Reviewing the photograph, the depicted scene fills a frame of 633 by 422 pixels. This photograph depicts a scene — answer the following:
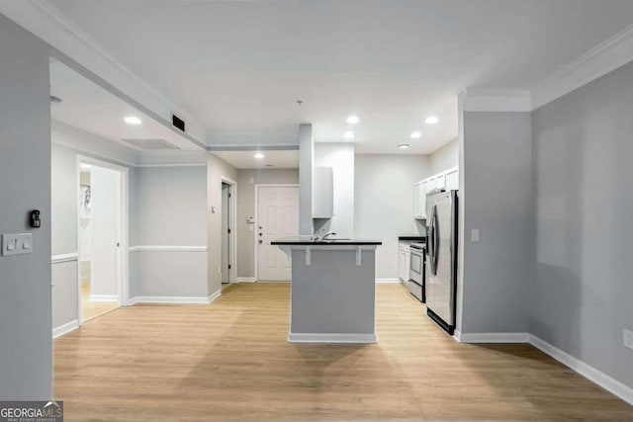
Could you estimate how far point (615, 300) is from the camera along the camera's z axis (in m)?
2.31

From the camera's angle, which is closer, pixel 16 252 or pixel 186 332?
pixel 16 252

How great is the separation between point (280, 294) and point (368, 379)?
3.06 metres

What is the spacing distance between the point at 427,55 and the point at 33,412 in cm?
371

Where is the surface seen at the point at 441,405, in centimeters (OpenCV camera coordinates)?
(90, 139, 216)

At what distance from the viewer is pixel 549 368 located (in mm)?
2678

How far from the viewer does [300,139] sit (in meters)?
4.29

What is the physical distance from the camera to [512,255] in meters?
3.20

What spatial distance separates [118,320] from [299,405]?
3.10 meters

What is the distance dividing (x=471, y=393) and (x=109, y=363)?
316 cm

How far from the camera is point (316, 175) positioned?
4.63m

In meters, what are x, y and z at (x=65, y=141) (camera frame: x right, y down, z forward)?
(-2.98, -0.82, 3.59)

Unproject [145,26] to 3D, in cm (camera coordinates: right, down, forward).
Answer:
(-118, -128, 209)

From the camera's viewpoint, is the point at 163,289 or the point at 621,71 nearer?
the point at 621,71

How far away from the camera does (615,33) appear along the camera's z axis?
2.18 meters

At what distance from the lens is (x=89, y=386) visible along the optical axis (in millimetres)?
2418

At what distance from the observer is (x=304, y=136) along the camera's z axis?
4.28m

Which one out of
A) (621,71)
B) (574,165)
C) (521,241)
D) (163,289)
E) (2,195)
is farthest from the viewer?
(163,289)

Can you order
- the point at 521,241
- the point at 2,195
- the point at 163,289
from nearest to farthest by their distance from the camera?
the point at 2,195 < the point at 521,241 < the point at 163,289

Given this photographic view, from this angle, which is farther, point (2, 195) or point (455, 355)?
point (455, 355)

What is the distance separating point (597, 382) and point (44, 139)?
4.38 m

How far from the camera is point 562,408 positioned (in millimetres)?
2127

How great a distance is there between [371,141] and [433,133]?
101cm
